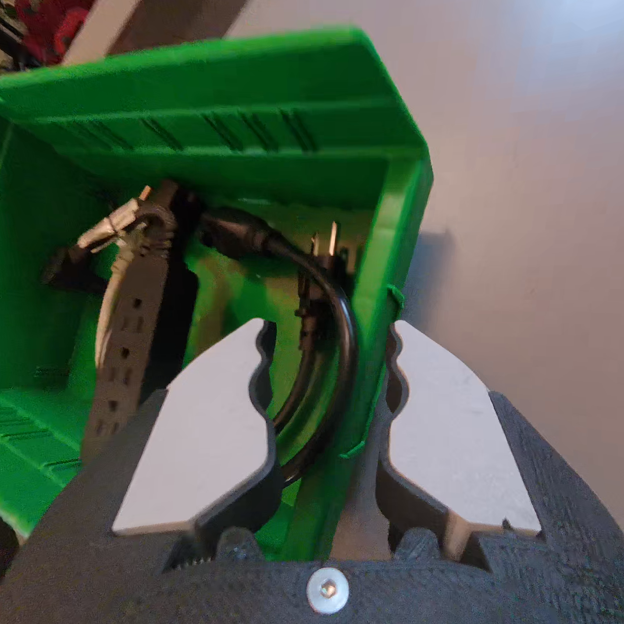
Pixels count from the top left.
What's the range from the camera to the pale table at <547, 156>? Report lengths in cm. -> The estimated depth of the pale table at <547, 156> from the camera is 18.2 cm.
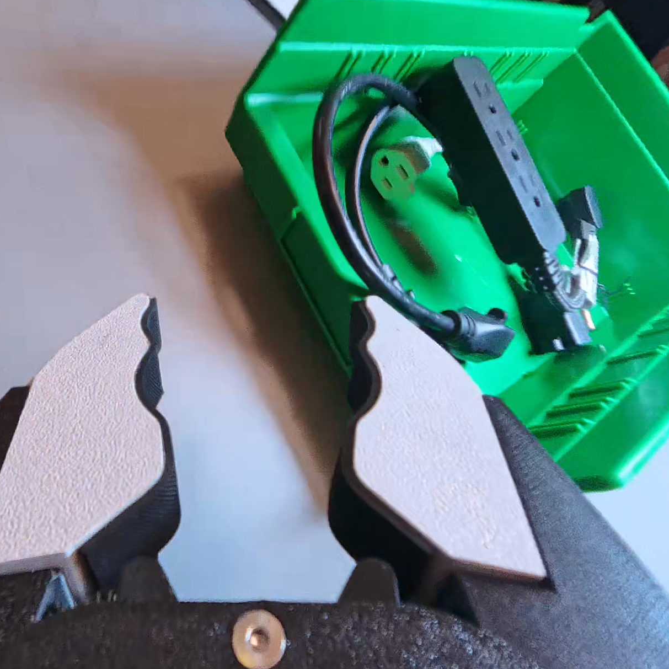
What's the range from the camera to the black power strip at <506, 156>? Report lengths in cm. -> The estimated depth of the black power strip at <506, 156> from the camera is 25.7 cm.
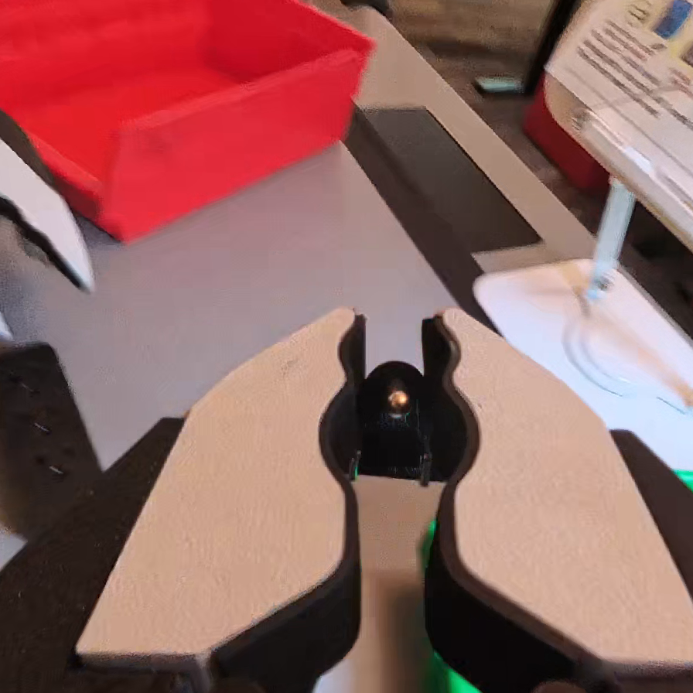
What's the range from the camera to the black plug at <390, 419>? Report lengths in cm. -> The estimated depth of the black plug at <390, 419> from the camera is 11.9 cm.
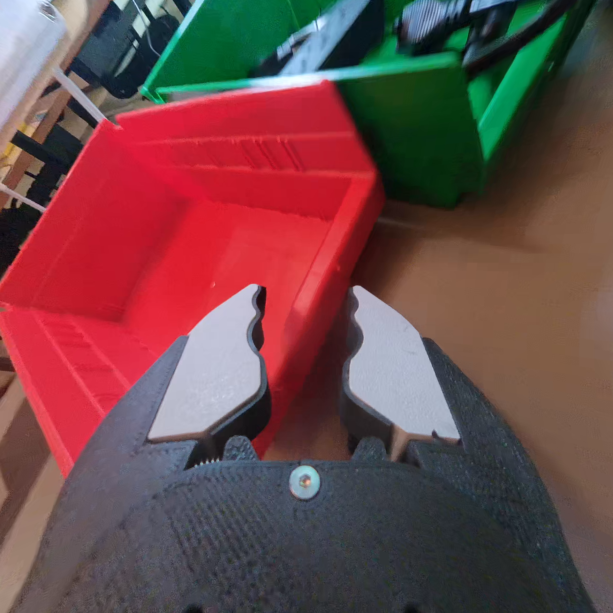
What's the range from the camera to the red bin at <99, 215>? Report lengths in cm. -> The estimated depth of the red bin at <99, 215> from the camera is 28.0 cm.
